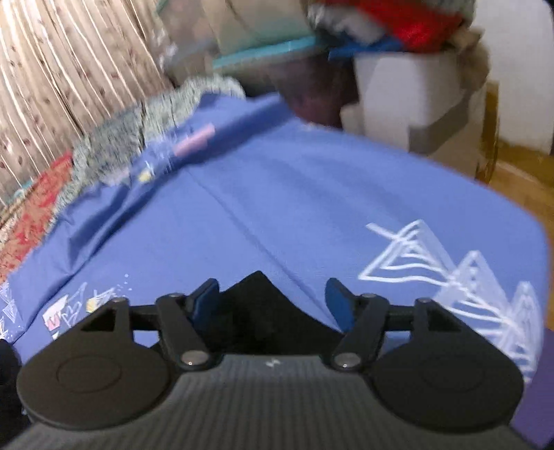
Looking at this photo, what's the depth of pixel column 280, row 214 (cm)? Roughly is fine.
23 cm.

Is pixel column 110, row 201 nearer the camera than pixel column 332, row 170 is?
Nope.

How far off is pixel column 71, row 225 from whoever took this picture (cm)? Roughly is fine.
36 cm.

How far is pixel column 141, row 282 to pixel column 71, row 225 (cm)? Roughly is fine.
27 cm.

What's the distance to pixel column 139, row 224 from the camera position (cm)? Roughly is fine.
31 cm.

For the log: distance between pixel column 381, row 154 and pixel column 332, row 170 (cm)? Roughly is fine.
6 cm.

